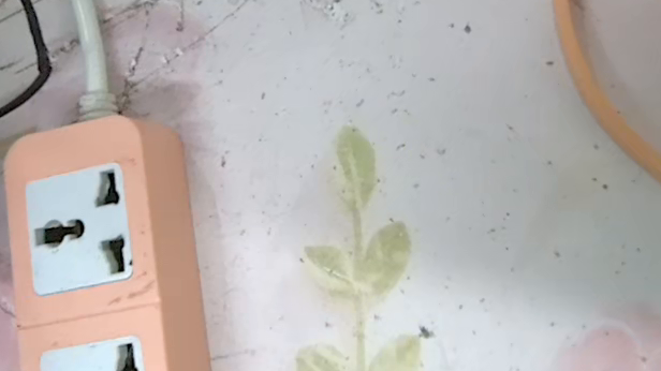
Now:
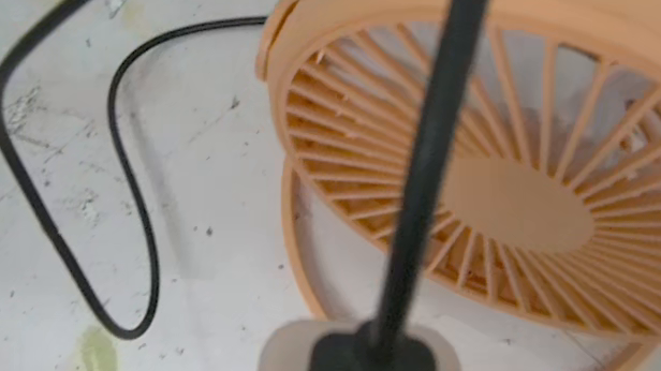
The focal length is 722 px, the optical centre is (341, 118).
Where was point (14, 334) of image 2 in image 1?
[267, 134]
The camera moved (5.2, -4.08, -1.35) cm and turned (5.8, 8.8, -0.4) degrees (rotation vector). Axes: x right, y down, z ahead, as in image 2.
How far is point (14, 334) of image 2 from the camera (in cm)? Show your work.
Same point in image 1: (267, 134)
Lens distortion: small, but non-square pixels can throw off triangulation
Depth by eye ≈ 25.4 cm
